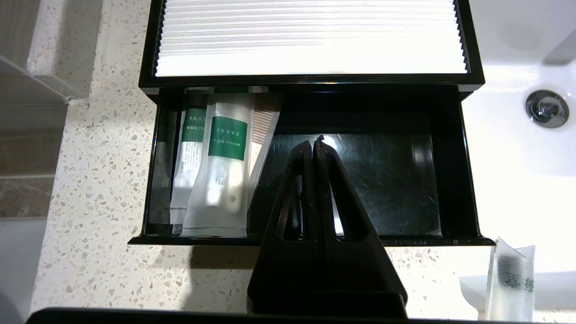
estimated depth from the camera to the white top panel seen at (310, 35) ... 18.8 cm
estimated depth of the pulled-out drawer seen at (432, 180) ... 22.5 cm
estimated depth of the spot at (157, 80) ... 18.1 cm
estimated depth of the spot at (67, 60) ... 23.3 cm
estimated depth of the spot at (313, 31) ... 18.9 cm
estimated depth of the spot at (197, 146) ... 20.9 cm
